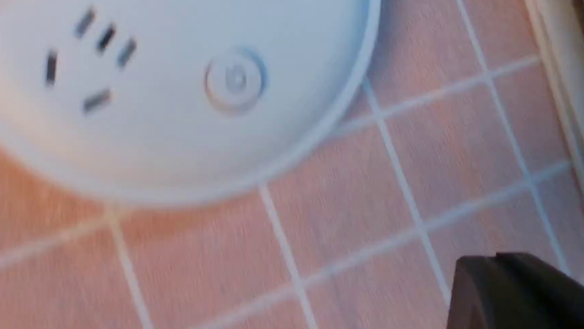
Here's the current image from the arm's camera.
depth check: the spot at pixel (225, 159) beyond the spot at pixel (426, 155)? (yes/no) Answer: No
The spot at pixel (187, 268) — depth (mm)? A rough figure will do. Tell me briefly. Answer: It's 178 mm away.
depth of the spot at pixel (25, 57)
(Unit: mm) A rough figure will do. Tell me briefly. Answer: The spot at pixel (25, 57) sits about 143 mm away.
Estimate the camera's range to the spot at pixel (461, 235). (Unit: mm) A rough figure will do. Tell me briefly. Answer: That's 209 mm.
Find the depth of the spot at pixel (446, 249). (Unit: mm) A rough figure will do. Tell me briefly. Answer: Estimated at 206 mm.
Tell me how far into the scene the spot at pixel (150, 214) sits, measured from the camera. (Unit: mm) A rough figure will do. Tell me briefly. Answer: Depth: 177 mm.
